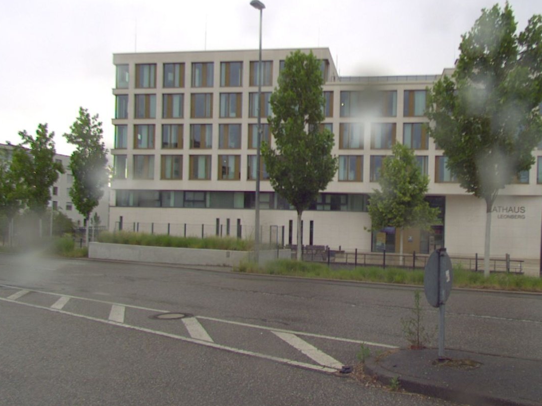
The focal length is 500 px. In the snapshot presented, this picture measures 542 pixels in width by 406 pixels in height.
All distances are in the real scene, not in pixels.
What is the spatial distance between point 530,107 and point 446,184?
118 feet

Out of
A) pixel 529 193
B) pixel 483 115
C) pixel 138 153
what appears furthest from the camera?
pixel 138 153

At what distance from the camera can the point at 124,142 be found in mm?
57503

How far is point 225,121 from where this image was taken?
54.4m

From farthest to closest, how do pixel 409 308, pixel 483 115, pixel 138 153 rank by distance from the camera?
pixel 138 153, pixel 483 115, pixel 409 308

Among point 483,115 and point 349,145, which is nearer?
point 483,115

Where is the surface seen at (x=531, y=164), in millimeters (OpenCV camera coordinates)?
(7461, -1069, 13760)

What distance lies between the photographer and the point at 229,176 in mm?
54465

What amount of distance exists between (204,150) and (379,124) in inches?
743

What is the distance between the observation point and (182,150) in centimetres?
5572

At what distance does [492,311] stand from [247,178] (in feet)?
151

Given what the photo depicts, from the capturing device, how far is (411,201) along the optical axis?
90.6 feet

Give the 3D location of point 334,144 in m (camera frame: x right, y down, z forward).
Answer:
(2.40, -2.14, 18.79)

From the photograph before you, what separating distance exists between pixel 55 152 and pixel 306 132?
1824 cm

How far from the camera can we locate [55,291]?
13040 millimetres

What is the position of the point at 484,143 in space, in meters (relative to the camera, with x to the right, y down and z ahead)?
(6.12, -1.66, 13.93)

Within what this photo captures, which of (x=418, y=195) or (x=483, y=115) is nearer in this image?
(x=483, y=115)

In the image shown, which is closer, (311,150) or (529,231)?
(311,150)

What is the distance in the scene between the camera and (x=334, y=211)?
58619 millimetres

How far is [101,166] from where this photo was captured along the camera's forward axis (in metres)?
27.0

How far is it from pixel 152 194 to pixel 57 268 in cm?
3590

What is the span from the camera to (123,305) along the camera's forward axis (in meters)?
10.6

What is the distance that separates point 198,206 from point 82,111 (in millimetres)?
28995
